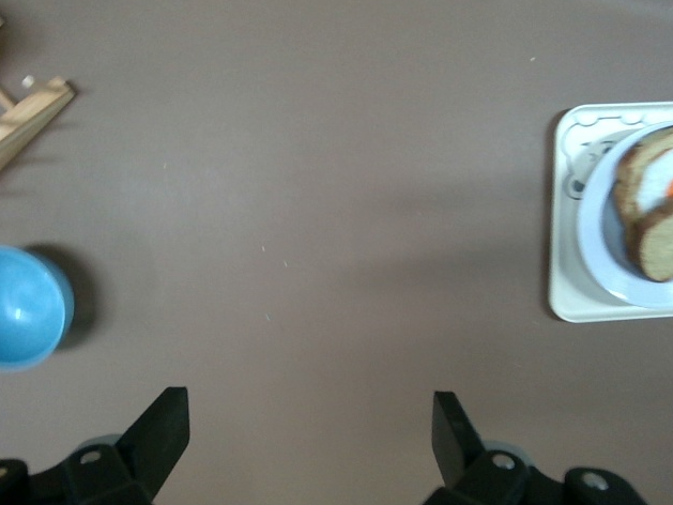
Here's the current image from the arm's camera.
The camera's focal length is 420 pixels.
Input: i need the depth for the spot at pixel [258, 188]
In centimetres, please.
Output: The estimated depth of the spot at pixel [258, 188] from the camera is 49.4 cm.
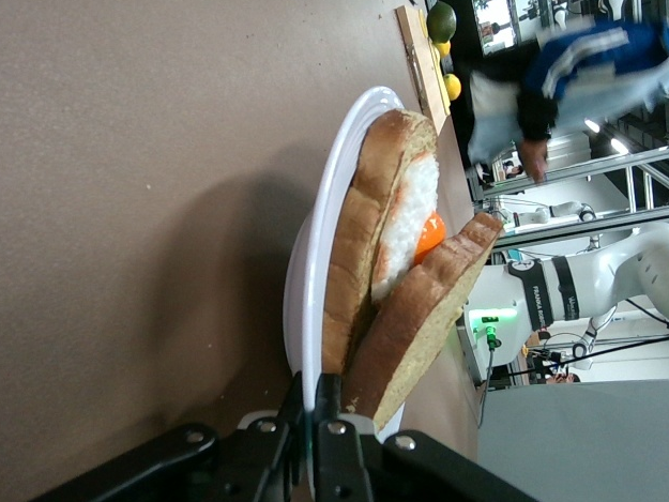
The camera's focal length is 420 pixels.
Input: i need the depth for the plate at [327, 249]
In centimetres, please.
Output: The estimated depth of the plate at [327, 249] from the camera is 15.5 cm.
